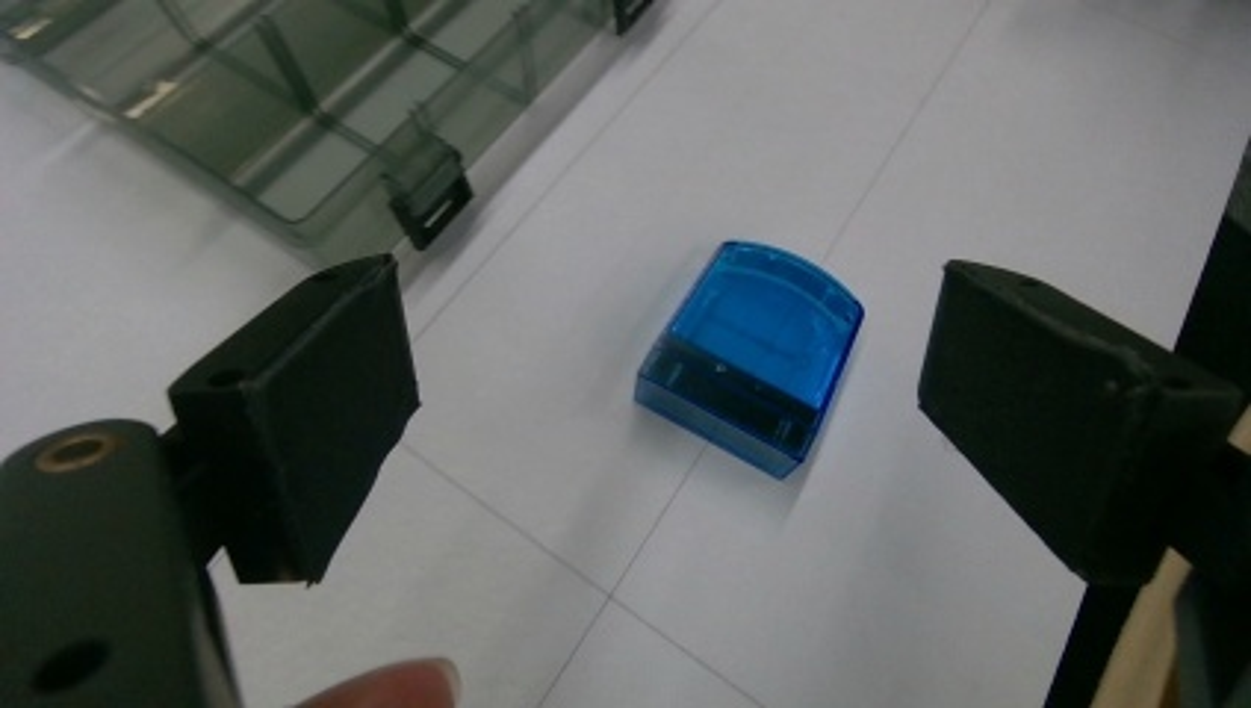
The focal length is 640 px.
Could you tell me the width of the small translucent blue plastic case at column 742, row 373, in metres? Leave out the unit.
0.049
